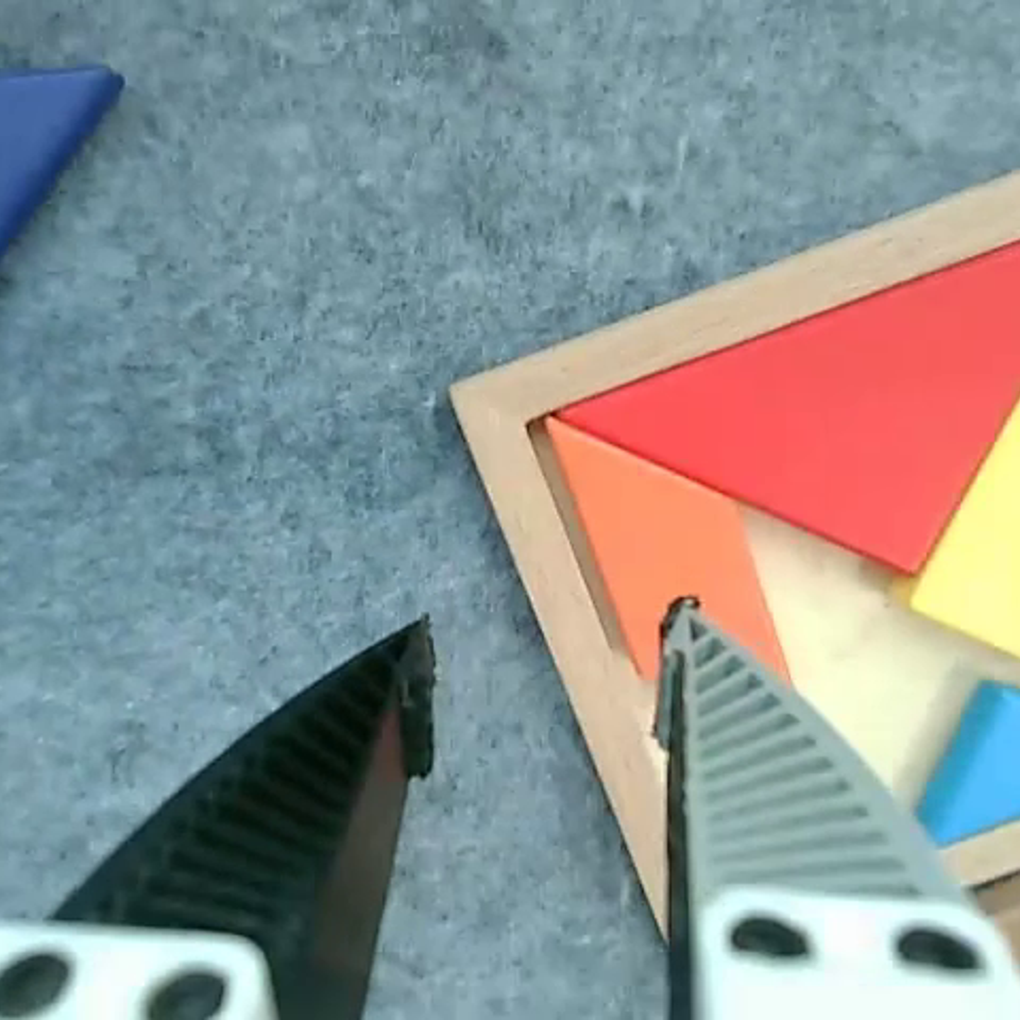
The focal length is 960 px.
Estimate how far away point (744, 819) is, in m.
0.091
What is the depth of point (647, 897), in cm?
18.6
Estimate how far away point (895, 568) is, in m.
0.167
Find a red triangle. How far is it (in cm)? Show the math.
Pixel: (851, 423)
Opposite edges: (835, 308), (926, 553)
Apparent span = √((926 - 835)² + (553 - 308)²) = 261 px
Real span ≈ 4.5 cm
Depth = focal length × real span / apparent span = 960 × 4.5 / 261 = 16.6 cm
